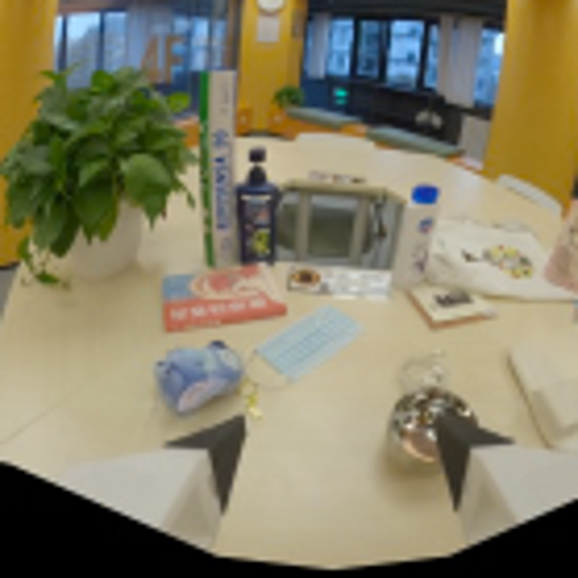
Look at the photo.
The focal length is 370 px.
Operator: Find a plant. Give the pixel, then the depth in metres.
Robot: (93, 160), 0.47m
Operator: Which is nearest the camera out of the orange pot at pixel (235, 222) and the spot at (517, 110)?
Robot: I can't spot any orange pot.
